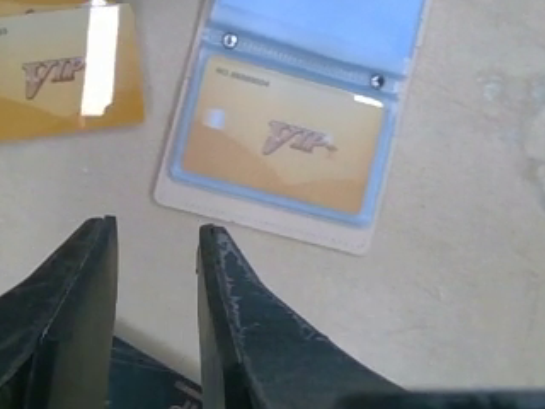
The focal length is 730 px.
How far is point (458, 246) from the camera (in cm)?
35.2
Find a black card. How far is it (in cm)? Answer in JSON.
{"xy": [155, 397], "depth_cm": 32.4}
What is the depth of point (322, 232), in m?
0.34
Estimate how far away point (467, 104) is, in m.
0.35
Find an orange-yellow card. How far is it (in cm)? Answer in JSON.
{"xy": [36, 74], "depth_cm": 32.2}
